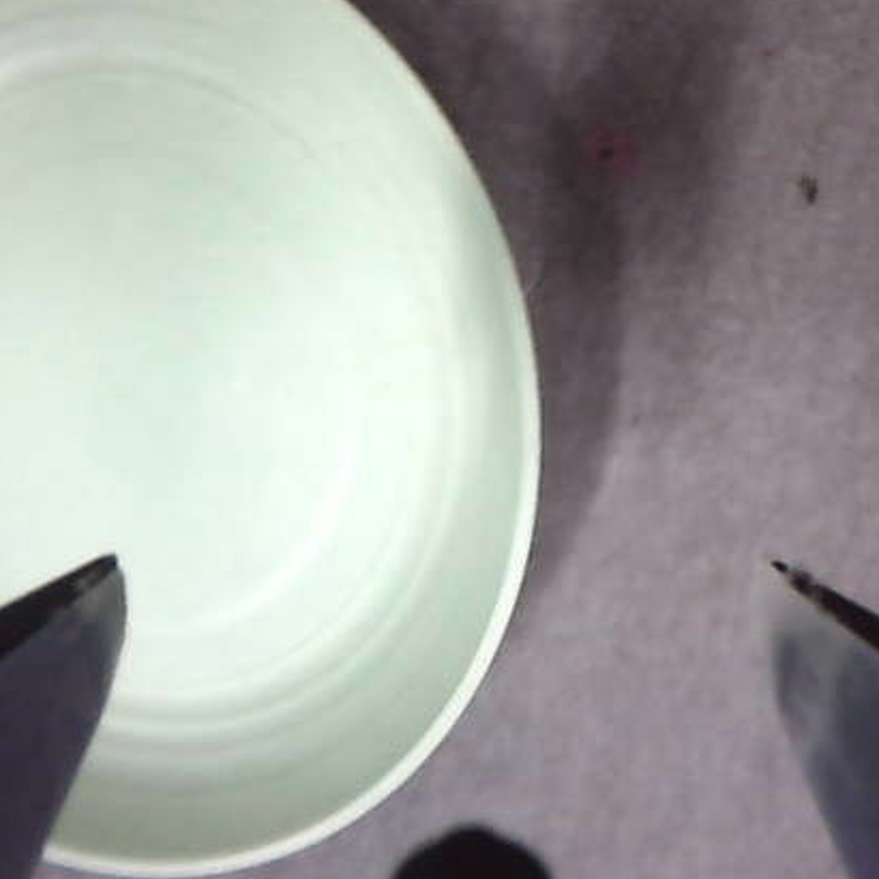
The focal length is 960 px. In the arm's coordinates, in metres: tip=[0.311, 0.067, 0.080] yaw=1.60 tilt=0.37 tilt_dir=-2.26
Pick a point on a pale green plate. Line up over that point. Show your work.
Pale green plate: at (138, 271)
Spot straight below the gripper: (536, 496)
Offset right in the image ≈ -0.095 m
Offset up in the image ≈ 0.042 m
Image right, in the arm's axes = (cos(yaw), sin(yaw)) = (cos(1.60), sin(1.60)) = (-0.029, 1.000)
Image up, in the arm's axes = (-sin(yaw), cos(yaw)) = (-1.000, -0.029)
Move = offset right · image right + offset up · image up = -0.095 · (-0.029, 1.000) + 0.042 · (-1.000, -0.029) = (-0.039, -0.096) m
Goal = tip + move = (0.311, 0.067) + (-0.039, -0.096) = (0.272, -0.029) m
Length of the move = √((-0.039)² + (-0.096)²) = 0.104 m
Lined up before moving (within 0.02 m)? 0.104 ≥ 0.02, so no
